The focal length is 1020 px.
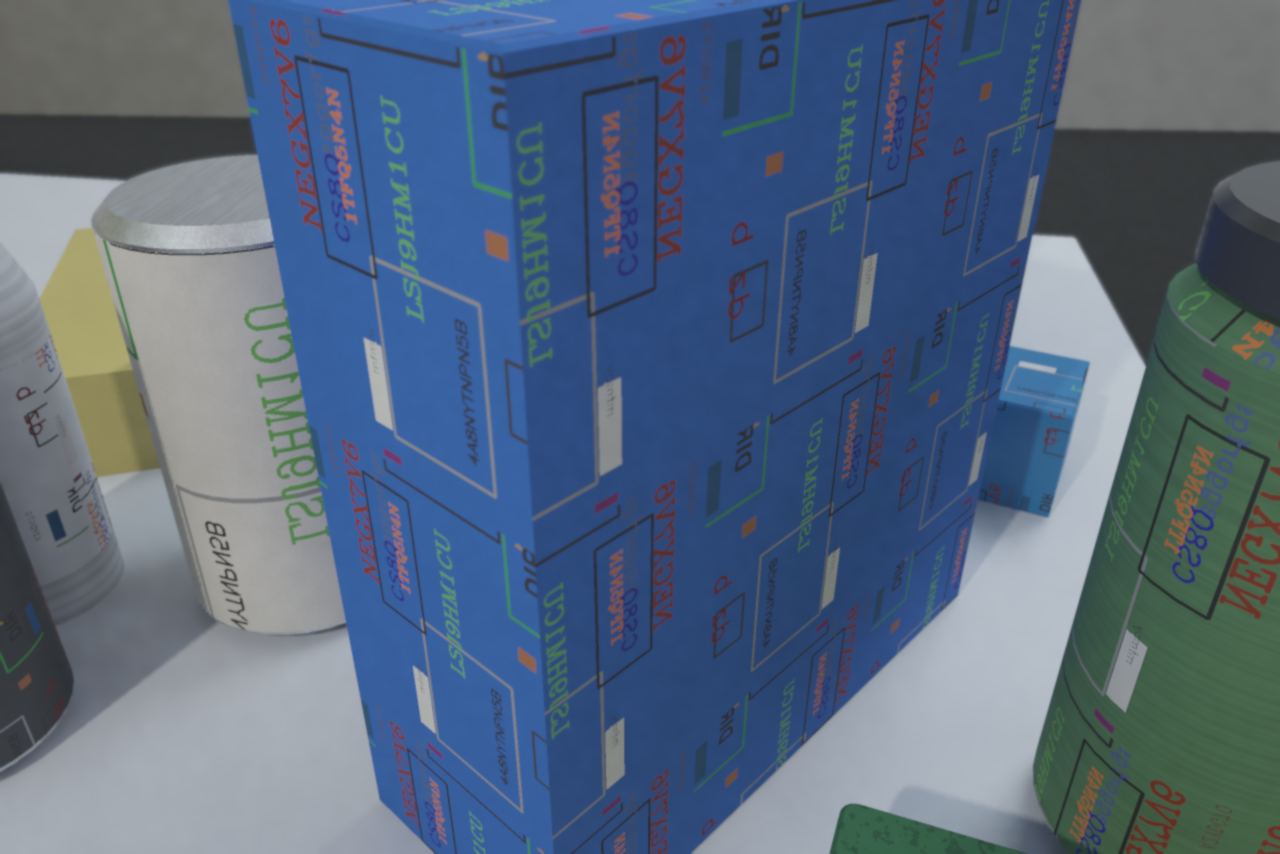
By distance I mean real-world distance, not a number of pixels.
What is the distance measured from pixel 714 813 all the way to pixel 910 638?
3.43 inches

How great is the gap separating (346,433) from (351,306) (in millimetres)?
28

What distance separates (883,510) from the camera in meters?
0.24

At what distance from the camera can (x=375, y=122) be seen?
137mm

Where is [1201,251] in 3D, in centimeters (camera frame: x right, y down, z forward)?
(9.6, -3.0, 17.4)

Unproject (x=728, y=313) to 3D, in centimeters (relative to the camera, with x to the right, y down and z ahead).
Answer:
(1.4, -1.8, 16.5)

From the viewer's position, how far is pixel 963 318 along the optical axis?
0.772ft

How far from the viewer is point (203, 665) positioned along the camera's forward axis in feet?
0.92

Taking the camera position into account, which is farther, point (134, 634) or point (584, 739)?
point (134, 634)

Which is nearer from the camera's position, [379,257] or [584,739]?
[379,257]

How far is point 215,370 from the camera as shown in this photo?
0.798 ft

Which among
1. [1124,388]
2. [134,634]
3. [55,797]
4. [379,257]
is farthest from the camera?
[1124,388]

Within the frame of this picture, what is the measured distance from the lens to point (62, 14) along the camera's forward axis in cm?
345.9

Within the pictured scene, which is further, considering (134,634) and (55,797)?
(134,634)

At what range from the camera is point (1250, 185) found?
0.563 feet

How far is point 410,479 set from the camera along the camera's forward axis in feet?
0.55

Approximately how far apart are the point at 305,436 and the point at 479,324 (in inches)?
5.39

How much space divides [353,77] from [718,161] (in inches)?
2.05

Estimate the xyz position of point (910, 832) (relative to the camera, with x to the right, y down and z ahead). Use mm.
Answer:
(53, 79, 198)

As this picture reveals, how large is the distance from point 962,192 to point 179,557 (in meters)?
0.26

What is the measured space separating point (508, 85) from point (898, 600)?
0.637ft

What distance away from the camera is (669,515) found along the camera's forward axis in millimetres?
173

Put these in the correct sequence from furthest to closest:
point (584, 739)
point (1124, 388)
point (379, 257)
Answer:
point (1124, 388), point (584, 739), point (379, 257)
